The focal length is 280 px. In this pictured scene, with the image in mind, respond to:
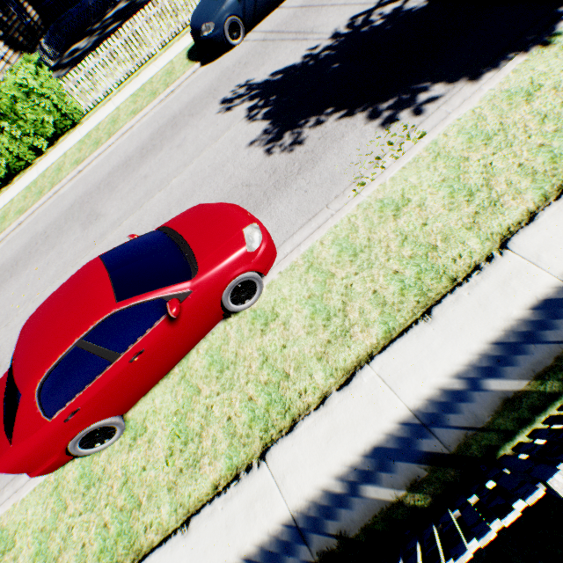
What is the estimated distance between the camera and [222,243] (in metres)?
4.05

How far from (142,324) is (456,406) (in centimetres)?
382

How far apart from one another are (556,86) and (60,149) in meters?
14.9

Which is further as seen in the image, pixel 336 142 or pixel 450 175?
pixel 336 142

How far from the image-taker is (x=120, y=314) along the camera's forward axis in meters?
3.54

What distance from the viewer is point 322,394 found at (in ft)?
11.7

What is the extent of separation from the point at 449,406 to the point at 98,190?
10.2 m

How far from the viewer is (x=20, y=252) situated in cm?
883

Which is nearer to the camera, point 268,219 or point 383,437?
point 383,437

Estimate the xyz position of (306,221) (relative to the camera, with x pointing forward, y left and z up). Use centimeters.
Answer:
(505, -45, 108)

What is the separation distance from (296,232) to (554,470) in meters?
4.11

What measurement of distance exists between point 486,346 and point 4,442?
6.12 m

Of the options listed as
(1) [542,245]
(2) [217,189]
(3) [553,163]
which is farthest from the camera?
(2) [217,189]

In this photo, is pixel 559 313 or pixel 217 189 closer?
pixel 559 313

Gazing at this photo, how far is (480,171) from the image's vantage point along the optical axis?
4070 mm

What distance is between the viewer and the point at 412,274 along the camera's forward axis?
12.5ft

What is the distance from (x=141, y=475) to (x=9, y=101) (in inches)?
553

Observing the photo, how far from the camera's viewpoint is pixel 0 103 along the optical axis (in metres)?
10.4

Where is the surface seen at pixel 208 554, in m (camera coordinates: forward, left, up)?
(3.30, 0.85, -3.20)

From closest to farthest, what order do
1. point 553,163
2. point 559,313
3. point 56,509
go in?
point 559,313, point 553,163, point 56,509

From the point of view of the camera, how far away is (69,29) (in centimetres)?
2314

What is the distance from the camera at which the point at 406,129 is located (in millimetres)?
5086

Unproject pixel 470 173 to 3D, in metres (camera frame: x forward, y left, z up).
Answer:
(4.12, -2.76, 1.58)
